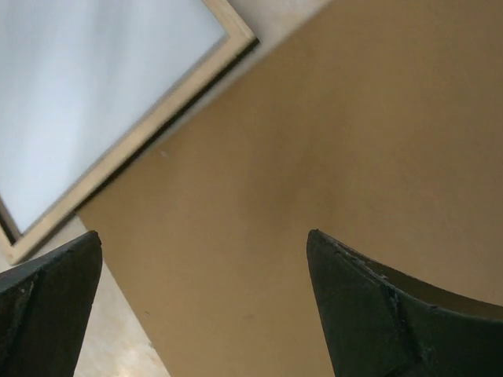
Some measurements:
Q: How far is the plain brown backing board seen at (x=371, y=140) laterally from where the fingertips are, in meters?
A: right by 0.120 m
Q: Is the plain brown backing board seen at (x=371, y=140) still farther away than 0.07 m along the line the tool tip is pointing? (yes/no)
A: yes
